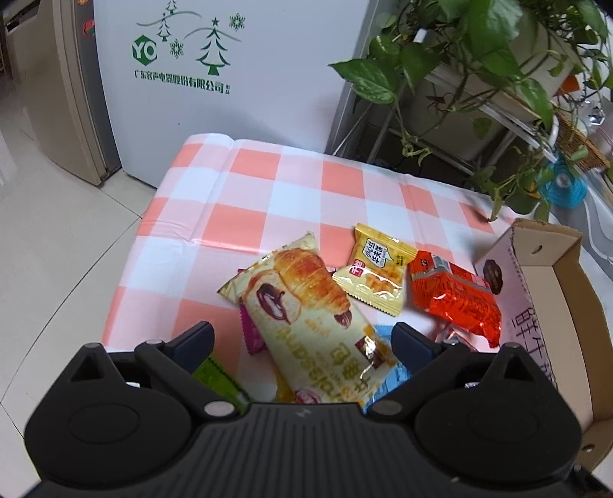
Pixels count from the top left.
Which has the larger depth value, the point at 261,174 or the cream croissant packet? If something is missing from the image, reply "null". the point at 261,174
